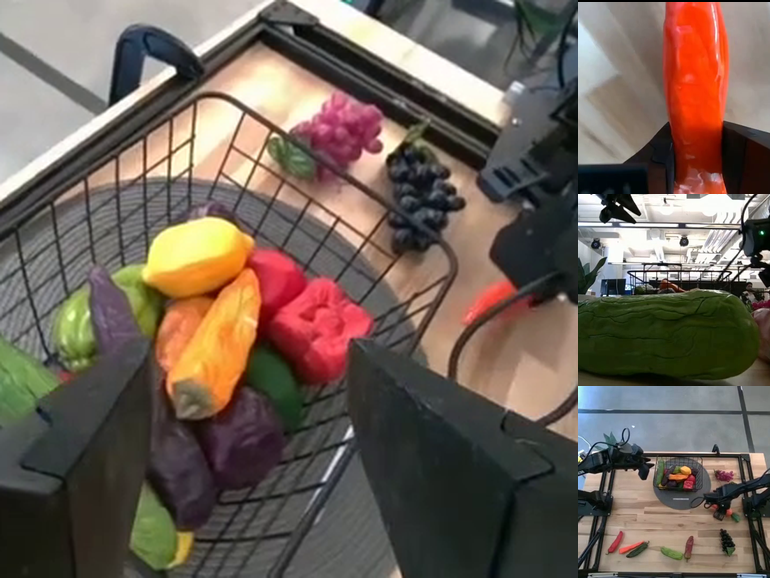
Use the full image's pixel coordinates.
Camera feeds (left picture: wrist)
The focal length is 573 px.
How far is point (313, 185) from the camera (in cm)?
56.4
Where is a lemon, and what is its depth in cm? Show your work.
Position in the image: (196, 256)
Edge pixels: (176, 297), (216, 216)
Apparent size = sqrt((216 - 176)**2 + (297 - 216)**2) = 90 px
Physical size ~ 6.2 cm
Distance = focal length * physical size / apparent size = 573 * 6.2 / 90 = 39.5 cm
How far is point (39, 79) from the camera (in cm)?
186.0
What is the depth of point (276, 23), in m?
0.69
